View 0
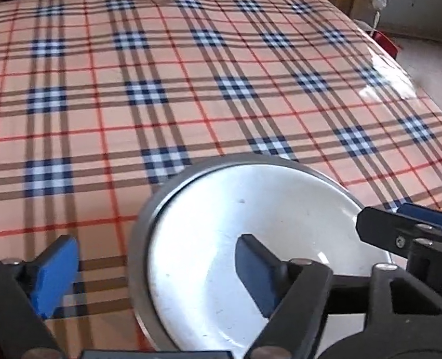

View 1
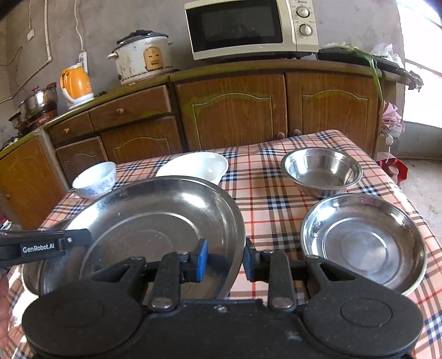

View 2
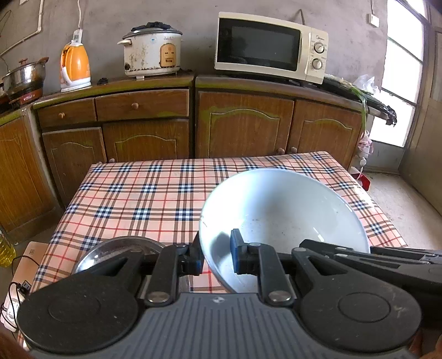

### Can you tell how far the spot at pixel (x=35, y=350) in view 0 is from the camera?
Estimated at 6.1 centimetres.

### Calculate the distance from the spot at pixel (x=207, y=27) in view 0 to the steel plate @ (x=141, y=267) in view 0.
Around 37.8 centimetres, point to point.

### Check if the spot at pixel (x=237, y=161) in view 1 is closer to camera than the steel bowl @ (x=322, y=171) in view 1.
no

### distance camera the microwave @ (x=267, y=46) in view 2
64.7 centimetres.

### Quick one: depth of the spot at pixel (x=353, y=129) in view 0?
Maybe 40.5 centimetres.

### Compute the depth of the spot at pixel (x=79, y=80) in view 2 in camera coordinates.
Maybe 68.7 centimetres.

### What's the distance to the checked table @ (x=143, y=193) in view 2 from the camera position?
About 51.3 centimetres from the camera.

